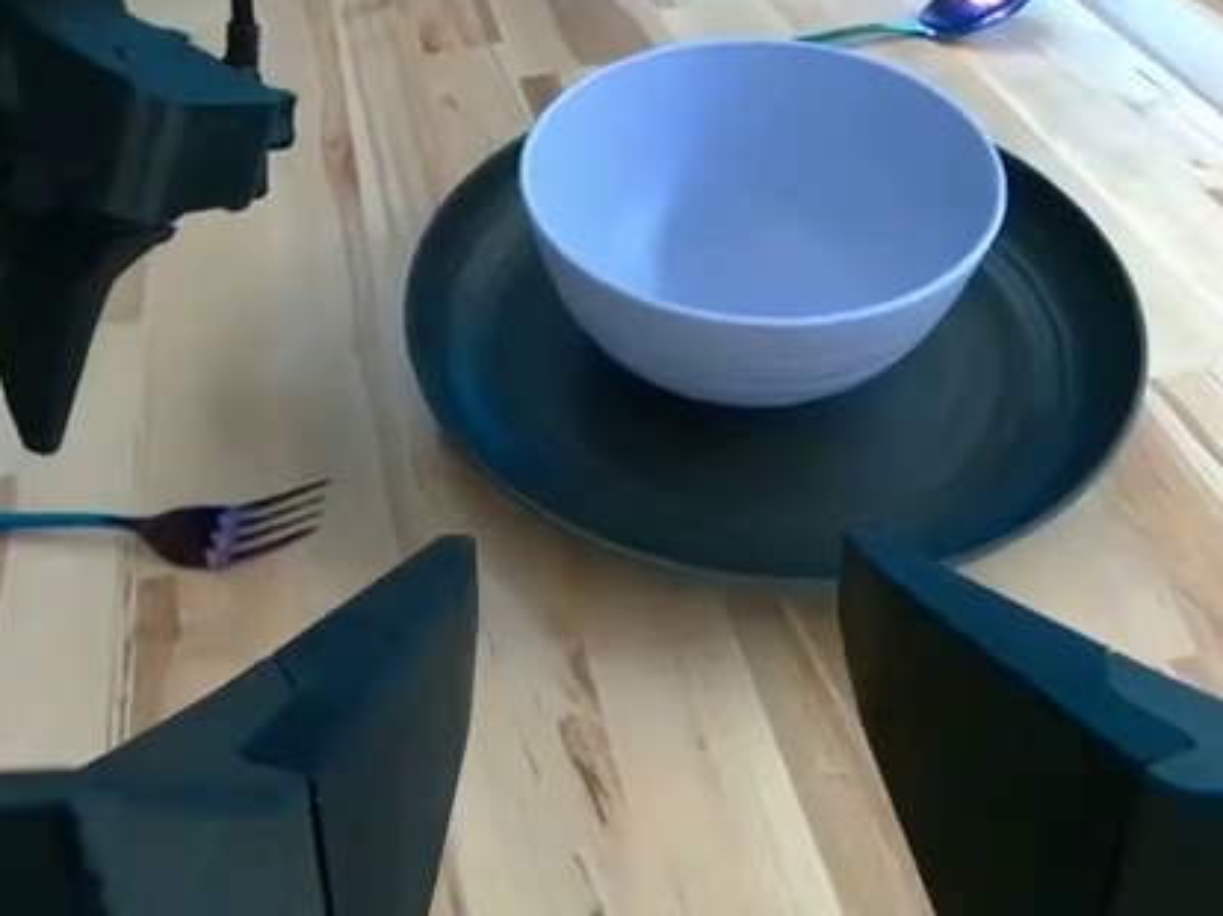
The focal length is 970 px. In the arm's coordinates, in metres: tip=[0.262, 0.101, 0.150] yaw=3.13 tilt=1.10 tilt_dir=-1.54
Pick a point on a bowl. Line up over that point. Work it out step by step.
Bowl: pixel (769, 184)
Going straight down, the gripper lands: below the image
Offset right in the image: about 0.052 m
Offset up in the image: about 0.256 m
Image right, in the arm's axes = (cos(yaw), sin(yaw)) = (cos(3.13), sin(3.13)) = (-1.000, 0.012)
Image up, in the arm's axes = (-sin(yaw), cos(yaw)) = (-0.012, -1.000)
Move = offset right * image right + offset up * image up = 0.052 * (-1.000, 0.012) + 0.256 * (-0.012, -1.000) = (-0.055, -0.255) m
New position = tip + move = (0.262, 0.101) + (-0.055, -0.255) = (0.207, -0.154) m
Distance to move = sqrt((-0.055)^2 + (-0.255)^2) = 0.261 m
Lined up before the move (within 0.02 m)? 0.261 >= 0.02, so no
